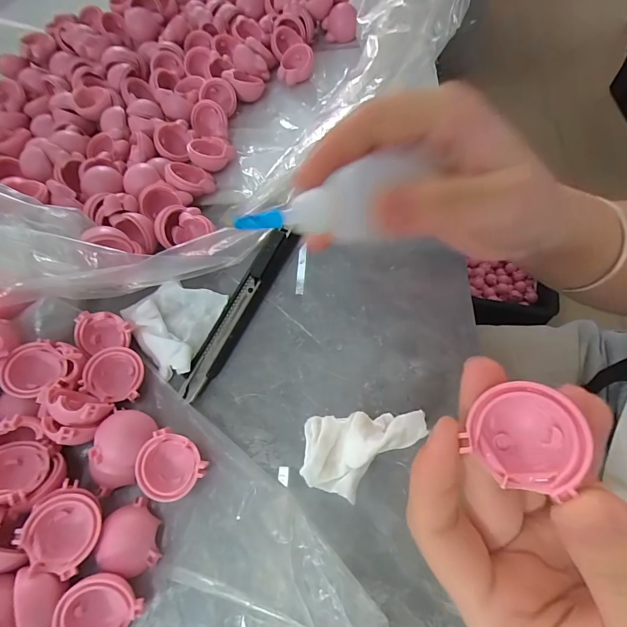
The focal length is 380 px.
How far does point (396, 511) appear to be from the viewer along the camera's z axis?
0.567ft

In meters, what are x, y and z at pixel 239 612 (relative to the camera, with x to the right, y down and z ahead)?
(-0.030, 0.121, 0.152)

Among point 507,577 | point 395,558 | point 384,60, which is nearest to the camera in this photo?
point 507,577

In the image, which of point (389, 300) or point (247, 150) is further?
point (247, 150)

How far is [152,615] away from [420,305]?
0.198m

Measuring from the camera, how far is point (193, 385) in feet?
0.674

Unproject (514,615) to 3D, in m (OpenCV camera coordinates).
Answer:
(0.061, 0.092, 0.115)

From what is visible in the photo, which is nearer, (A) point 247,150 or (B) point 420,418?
(B) point 420,418

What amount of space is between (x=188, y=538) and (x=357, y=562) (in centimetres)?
7.8

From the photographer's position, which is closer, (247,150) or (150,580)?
(150,580)

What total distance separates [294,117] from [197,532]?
29.1cm

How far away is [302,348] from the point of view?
0.704ft

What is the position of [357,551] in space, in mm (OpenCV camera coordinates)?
(20, 106, 167)

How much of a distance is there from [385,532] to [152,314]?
0.168m

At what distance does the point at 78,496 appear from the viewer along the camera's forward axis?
17.0 cm

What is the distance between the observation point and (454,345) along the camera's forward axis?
0.206 m

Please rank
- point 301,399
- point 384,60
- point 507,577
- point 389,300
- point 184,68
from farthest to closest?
point 184,68 > point 384,60 > point 389,300 > point 301,399 > point 507,577

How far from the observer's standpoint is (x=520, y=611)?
4.53 inches

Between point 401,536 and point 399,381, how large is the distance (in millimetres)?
71

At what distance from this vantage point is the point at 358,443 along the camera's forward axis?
0.569 feet

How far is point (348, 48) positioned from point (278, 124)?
12.0 centimetres

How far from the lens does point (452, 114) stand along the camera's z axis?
0.512ft

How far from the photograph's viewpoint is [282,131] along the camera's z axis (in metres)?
0.297
